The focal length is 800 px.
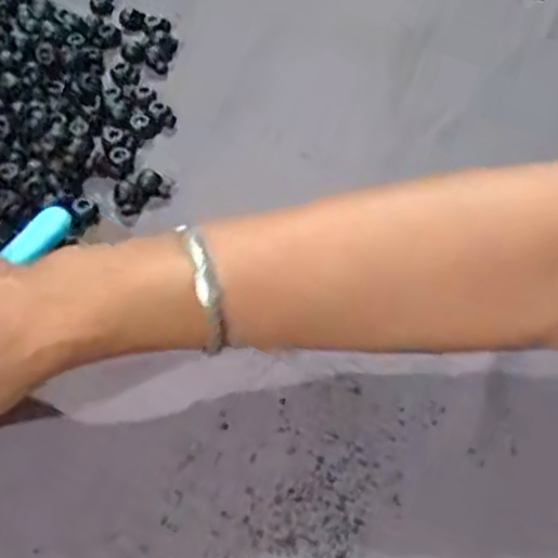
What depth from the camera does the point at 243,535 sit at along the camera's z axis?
1.142ft

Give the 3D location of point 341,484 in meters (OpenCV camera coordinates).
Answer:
(0.028, 0.091, 0.362)

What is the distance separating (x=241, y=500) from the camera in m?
0.36

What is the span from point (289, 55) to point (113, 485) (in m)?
0.48

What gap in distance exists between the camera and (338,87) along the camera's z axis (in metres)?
0.74

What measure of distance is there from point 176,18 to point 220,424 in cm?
45.9

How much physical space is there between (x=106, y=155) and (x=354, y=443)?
0.23 meters

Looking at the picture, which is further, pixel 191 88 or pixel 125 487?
pixel 191 88

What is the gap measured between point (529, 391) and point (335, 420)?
0.10 metres

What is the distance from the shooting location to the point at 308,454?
1.216 ft

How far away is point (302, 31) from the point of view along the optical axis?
0.71 m

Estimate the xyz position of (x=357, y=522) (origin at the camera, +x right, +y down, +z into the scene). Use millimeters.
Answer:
(34, 105, 351)

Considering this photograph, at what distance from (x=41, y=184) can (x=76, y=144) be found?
4.1 cm

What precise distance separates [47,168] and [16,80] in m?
0.07

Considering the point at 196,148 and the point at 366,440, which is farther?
the point at 196,148

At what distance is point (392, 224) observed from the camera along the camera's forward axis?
0.32 metres

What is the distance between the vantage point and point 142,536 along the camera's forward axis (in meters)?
0.35

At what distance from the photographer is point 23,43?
0.51 meters

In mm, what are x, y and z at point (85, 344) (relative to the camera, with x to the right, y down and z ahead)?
(-76, 25, 319)

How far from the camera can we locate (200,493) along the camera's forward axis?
1.174 ft

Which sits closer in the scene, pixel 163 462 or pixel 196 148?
pixel 163 462
